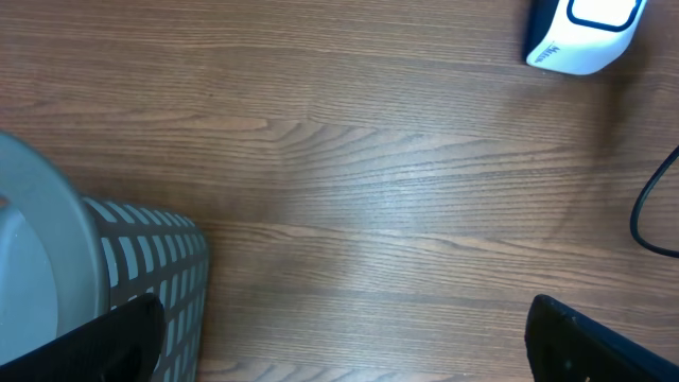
Q1. Compute the lateral displacement of the white scanner from the center of the fingertips. Measure in cm.
A1. 25.5 cm to the right.

Q2. From the gripper's perspective, how far above or below its aim is the white scanner (cm)?
A2. 6.7 cm up.

Q3. Along the approach axis, how far is the white scanner ahead of the jaws (cm)?
A3. 33.3 cm.

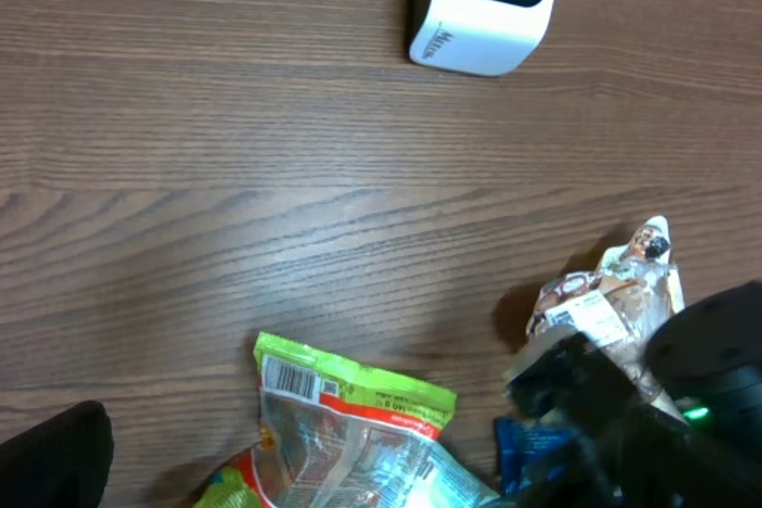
Q4. Compute the lateral displacement of the barcode label at [292, 382] from the center of the fingertips. Measure in cm.
A4. 4.0 cm to the left.

Q5. Along the approach axis, how far is the barcode label at [292, 382] ahead of the jaws (cm)?
A5. 16.3 cm.

